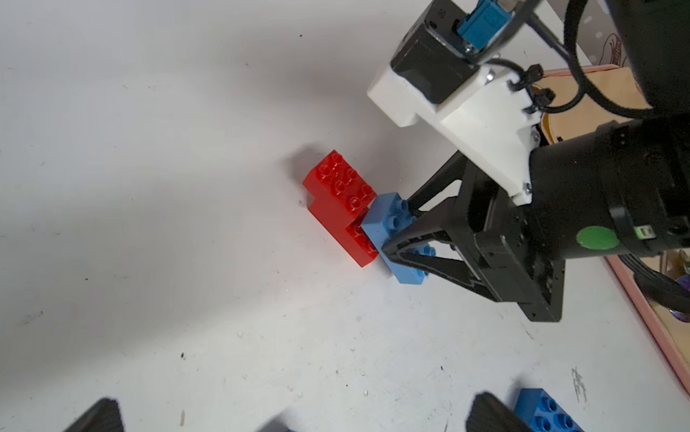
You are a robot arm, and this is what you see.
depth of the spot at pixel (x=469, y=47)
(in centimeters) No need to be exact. Depth: 16 cm.
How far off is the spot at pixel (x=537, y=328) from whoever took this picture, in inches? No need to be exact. Estimated at 14 in.
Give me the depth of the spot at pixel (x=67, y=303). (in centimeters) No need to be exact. It's roughly 20 cm from the lens.
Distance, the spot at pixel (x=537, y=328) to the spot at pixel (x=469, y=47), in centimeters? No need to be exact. It comes to 28 cm.
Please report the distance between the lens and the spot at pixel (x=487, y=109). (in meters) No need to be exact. I'd estimate 0.17 m.
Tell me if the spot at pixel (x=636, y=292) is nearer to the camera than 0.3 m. no
